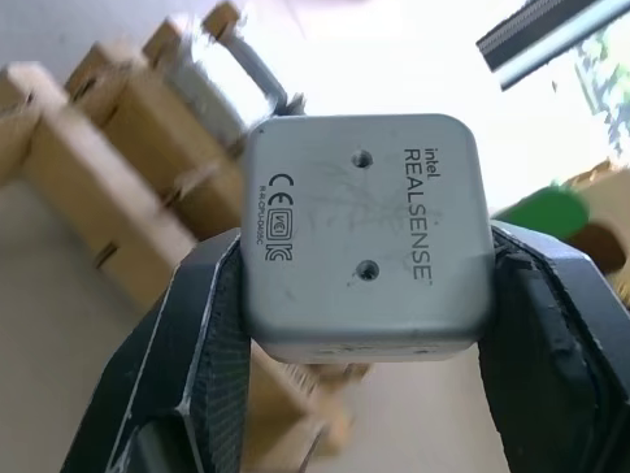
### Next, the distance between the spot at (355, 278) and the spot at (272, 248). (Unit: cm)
1.5 cm

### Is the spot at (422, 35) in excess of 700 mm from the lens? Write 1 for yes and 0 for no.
0

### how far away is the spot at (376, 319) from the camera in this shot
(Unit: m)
0.083 m

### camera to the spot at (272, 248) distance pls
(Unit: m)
0.088 m

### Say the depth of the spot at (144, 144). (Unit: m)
0.191 m

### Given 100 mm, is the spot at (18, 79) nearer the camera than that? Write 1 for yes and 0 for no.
0

